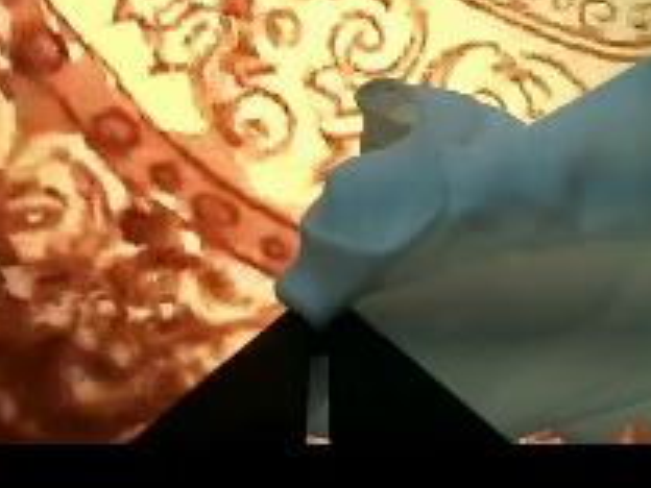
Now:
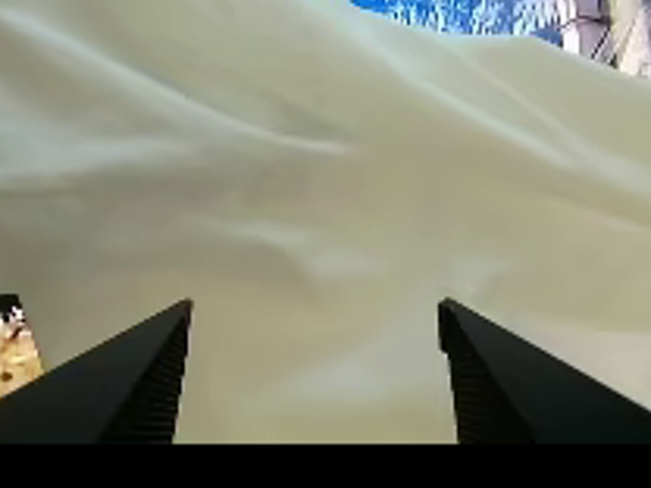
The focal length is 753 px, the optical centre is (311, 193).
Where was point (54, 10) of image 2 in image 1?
out of view
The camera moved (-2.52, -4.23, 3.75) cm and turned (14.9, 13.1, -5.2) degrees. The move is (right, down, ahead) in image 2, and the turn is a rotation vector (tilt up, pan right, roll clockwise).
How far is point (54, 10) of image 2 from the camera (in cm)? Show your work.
Match in image 1: out of view, so can't triangulate
Depth ≈ 31.7 cm
